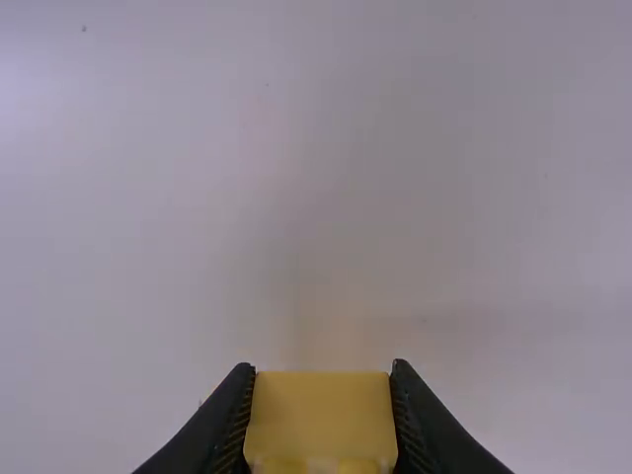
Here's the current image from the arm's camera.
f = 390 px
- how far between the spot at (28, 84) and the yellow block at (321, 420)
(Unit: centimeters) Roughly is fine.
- 11 cm
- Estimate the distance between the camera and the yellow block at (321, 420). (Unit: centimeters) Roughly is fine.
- 8 cm
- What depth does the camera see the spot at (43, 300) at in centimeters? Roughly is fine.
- 12 cm
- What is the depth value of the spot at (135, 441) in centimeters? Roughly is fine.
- 14 cm
